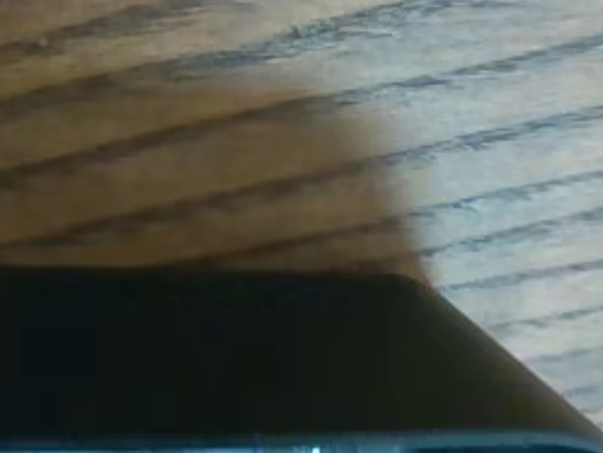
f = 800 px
Q1. Compute the depth of the point at <388, 226> in camera coordinates.
A1. About 0.117 m.

Q2. Compute the depth of the point at <119, 141> in camera coordinates.
A2. About 0.101 m.

Q3. Compute the depth of the point at <211, 81> in camera coordinates.
A3. About 0.100 m.

Q4. Compute the depth of the point at <42, 425> in camera coordinates.
A4. About 0.071 m.

Q5. Compute the depth of the point at <61, 439> in camera coordinates.
A5. About 0.069 m.

